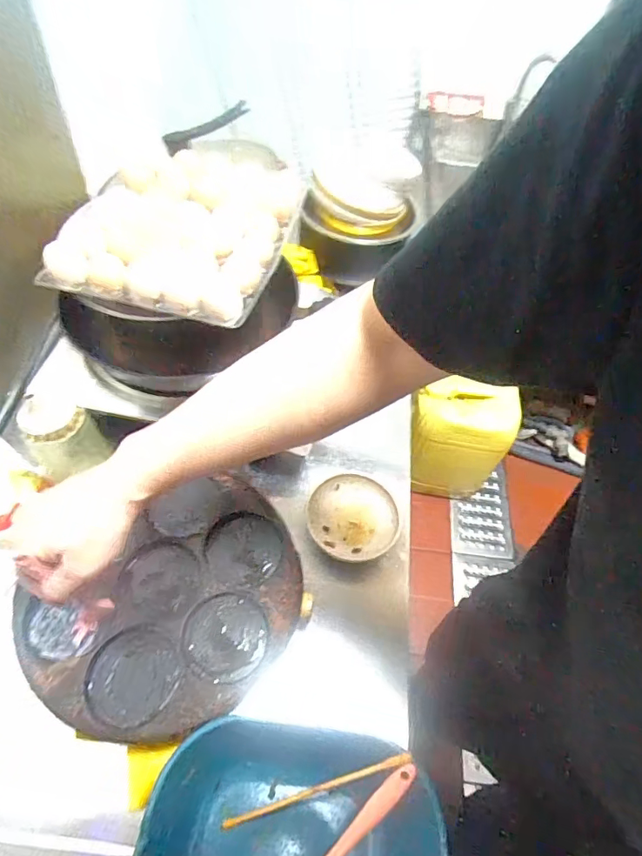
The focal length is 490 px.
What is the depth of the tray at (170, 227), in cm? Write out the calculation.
Edges: (70, 215), (279, 263)
Real size ≈ 25.2 cm
Size in pixels = √((279 - 70)² + (263 - 215)²) = 214 px
Depth = focal length · real size / size in pixels = 490 · 25.2 / 214 = 57.7 cm
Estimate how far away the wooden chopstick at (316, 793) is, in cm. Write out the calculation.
Edges: (222, 825), (411, 756)
Real size ≈ 18.6 cm
Size in pixels = √((411 - 222)² + (825 - 756)²) = 201 px
Depth = focal length · real size / size in pixels = 490 · 18.6 / 201 = 45.3 cm
